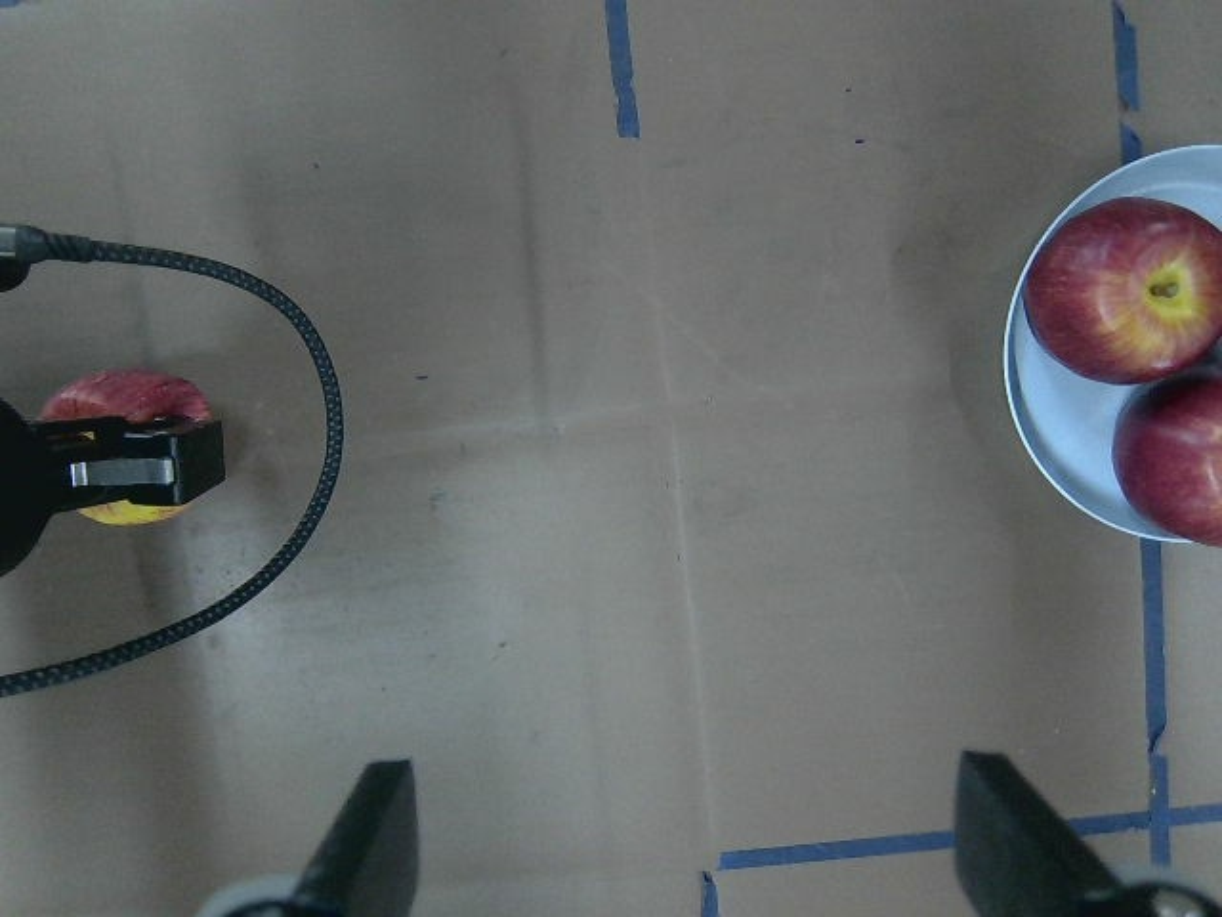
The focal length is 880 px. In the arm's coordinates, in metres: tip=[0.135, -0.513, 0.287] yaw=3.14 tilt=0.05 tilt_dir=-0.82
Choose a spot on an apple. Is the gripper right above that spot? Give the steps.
Apple: pixel (1121, 295)
Where the gripper would land: (661, 543)
Gap right in the picture: about 0.187 m
Gap up in the picture: about 0.109 m
Picture right, in the arm's axes = (cos(yaw), sin(yaw)) = (cos(3.14), sin(3.14)) = (-1.000, 0.002)
Picture up, in the arm's axes = (-sin(yaw), cos(yaw)) = (-0.002, -1.000)
Move = gap right * picture right + gap up * picture up = 0.187 * (-1.000, 0.002) + 0.109 * (-0.002, -1.000) = (-0.187, -0.109) m
Target = tip + move = (0.135, -0.513) + (-0.187, -0.109) = (-0.052, -0.622) m
Length of the move = sqrt((-0.187)^2 + (-0.109)^2) = 0.216 m
Lined up (within 0.02 m)? 0.216 >= 0.02, so no
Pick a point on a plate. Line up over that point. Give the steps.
Plate: pixel (1066, 411)
Where the gripper would land: (661, 543)
Gap right in the picture: about 0.195 m
Gap up in the picture: about 0.061 m
Picture right, in the arm's axes = (cos(yaw), sin(yaw)) = (cos(3.14), sin(3.14)) = (-1.000, 0.002)
Picture up, in the arm's axes = (-sin(yaw), cos(yaw)) = (-0.002, -1.000)
Move = gap right * picture right + gap up * picture up = 0.195 * (-1.000, 0.002) + 0.061 * (-0.002, -1.000) = (-0.195, -0.061) m
Target = tip + move = (0.135, -0.513) + (-0.195, -0.061) = (-0.060, -0.574) m
Length of the move = sqrt((-0.195)^2 + (-0.061)^2) = 0.204 m
Lined up already (within 0.02 m)? 0.204 >= 0.02, so no
